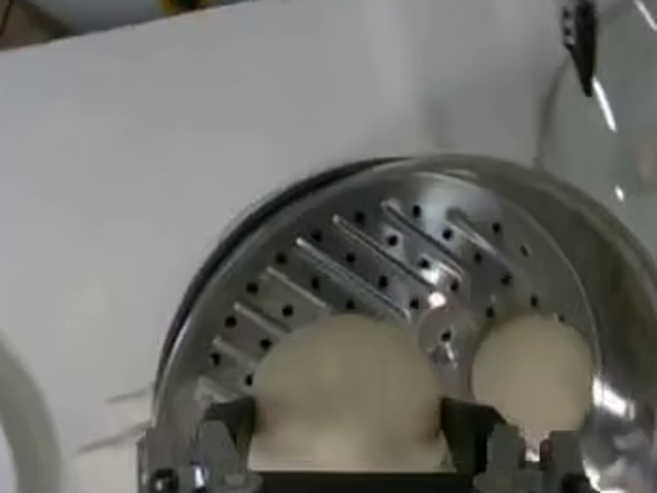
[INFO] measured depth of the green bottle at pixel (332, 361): Not visible.
[INFO] camera range to the surface at (89, 237): 18.4 inches.
[INFO] line length the steamer at pixel (616, 342) to the surface at (241, 308): 8.8 inches.
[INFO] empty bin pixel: No empty bin in view.
